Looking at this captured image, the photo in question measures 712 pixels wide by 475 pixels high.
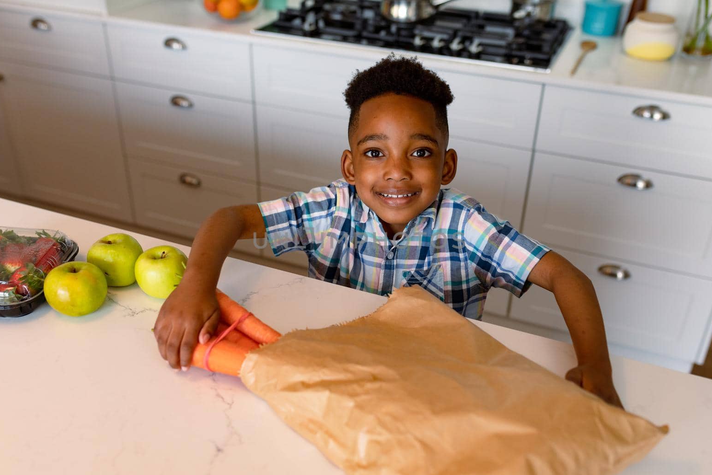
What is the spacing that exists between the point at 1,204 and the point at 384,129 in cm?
73

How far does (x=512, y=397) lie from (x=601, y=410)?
93mm

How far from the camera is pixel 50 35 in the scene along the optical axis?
2.34 metres

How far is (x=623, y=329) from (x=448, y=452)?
5.24ft

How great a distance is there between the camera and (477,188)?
79.6 inches

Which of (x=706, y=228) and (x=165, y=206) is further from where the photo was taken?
(x=165, y=206)

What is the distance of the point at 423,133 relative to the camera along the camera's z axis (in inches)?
43.2

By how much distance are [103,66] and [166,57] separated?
276 millimetres

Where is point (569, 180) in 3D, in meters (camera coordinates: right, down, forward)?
(0.61, -0.16, 1.91)

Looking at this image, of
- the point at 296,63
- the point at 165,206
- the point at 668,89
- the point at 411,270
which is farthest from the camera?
the point at 165,206

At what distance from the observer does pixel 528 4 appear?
2.20 metres

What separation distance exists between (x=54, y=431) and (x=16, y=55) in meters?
2.11

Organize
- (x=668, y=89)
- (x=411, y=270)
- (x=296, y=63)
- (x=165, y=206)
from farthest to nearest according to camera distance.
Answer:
(x=165, y=206), (x=296, y=63), (x=668, y=89), (x=411, y=270)

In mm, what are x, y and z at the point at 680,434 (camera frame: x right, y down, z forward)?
(379, 231, 781)

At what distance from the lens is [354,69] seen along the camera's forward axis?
1978 millimetres

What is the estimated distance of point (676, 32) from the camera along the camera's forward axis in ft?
6.28

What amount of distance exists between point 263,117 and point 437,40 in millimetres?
613

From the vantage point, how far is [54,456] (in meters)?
0.73

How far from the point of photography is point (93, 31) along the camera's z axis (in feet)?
7.43

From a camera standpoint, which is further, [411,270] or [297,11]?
[297,11]

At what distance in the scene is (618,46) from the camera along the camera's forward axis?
6.78ft

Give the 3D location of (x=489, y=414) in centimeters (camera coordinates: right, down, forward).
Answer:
(14, 18, 68)

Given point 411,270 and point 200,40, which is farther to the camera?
point 200,40
